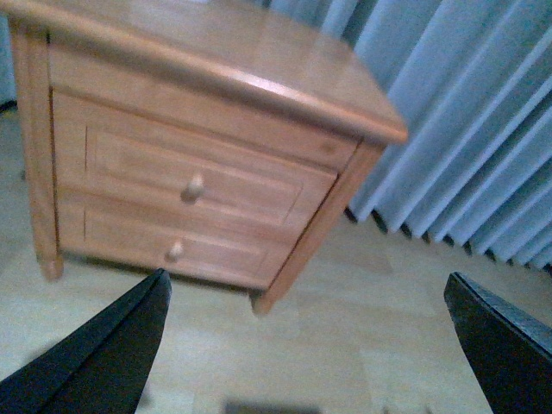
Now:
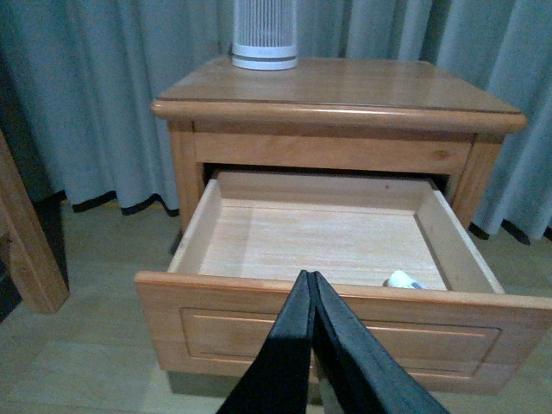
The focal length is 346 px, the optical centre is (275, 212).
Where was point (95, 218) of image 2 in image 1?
out of view
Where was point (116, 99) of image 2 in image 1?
out of view
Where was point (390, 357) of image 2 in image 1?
on the gripper
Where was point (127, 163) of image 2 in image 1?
out of view
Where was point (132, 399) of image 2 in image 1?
out of view
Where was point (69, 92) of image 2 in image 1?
out of view
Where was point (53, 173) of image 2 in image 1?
out of view
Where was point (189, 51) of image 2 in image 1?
out of view
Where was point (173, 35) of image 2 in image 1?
out of view
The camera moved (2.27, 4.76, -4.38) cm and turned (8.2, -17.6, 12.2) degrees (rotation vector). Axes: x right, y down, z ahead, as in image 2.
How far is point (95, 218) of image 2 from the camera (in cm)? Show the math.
Same point in image 1: out of view, so can't triangulate
Depth ≈ 105.4 cm
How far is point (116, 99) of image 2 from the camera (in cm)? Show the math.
Same point in image 1: out of view, so can't triangulate
Depth ≈ 84.7 cm
